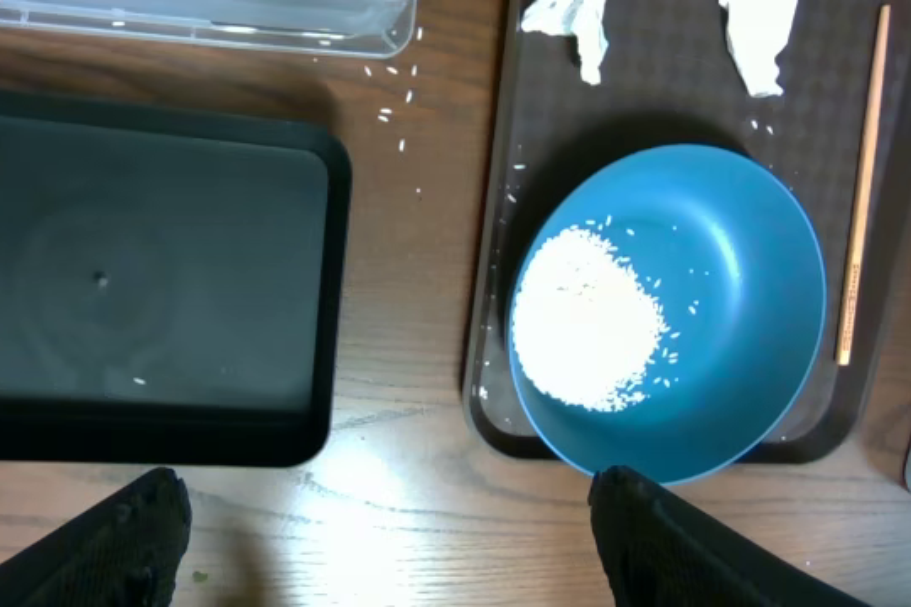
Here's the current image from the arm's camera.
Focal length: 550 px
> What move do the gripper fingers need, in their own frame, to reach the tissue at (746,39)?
right by 224 mm / up by 72 mm / forward by 305 mm
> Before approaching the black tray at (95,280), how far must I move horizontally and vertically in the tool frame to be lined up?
left by 162 mm / down by 49 mm
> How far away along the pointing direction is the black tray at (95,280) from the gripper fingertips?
207 mm
